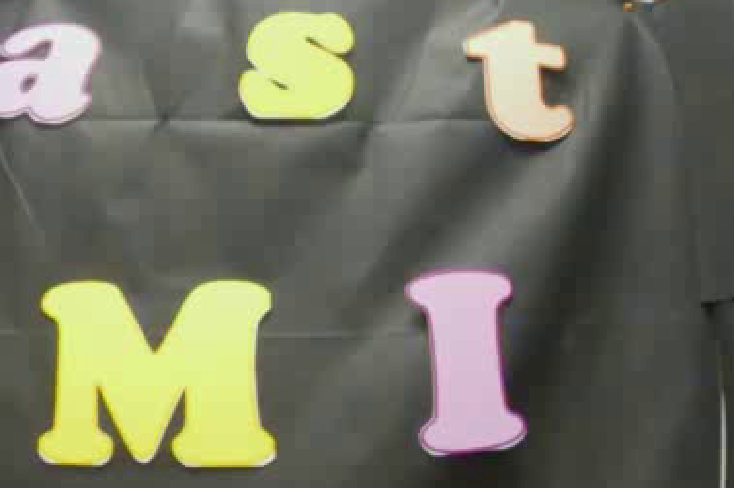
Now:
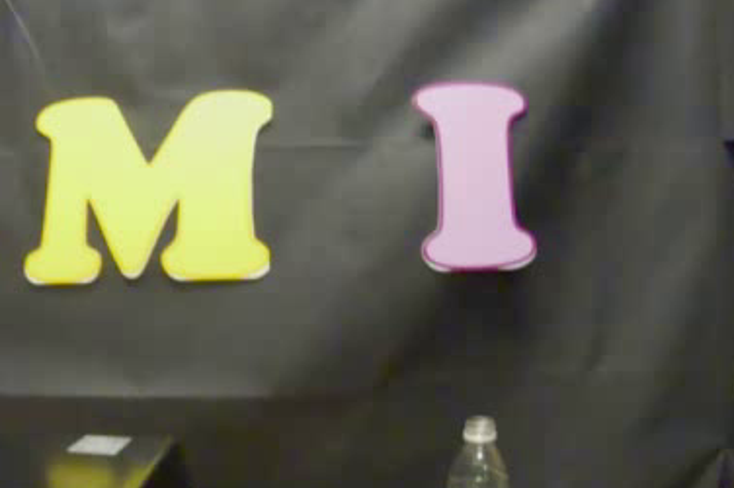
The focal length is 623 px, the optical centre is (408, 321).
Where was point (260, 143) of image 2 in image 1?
[261, 334]
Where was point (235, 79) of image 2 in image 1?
[234, 266]
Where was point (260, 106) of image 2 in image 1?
[259, 297]
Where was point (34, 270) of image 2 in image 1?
[47, 450]
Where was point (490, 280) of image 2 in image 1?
[484, 458]
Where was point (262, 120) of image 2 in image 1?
[262, 311]
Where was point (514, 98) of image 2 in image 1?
[501, 283]
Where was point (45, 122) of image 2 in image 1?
[50, 303]
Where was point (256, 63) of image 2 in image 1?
[254, 250]
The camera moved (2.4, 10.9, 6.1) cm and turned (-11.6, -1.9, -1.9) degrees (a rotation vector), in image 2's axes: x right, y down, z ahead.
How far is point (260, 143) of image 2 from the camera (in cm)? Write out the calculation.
Match in image 1: (261, 334)
Lens distortion: too large to triangulate
Depth by eye ≈ 81.5 cm
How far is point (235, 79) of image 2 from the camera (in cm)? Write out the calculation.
Match in image 1: (234, 266)
Lens distortion: too large to triangulate
Depth by eye ≈ 80.4 cm
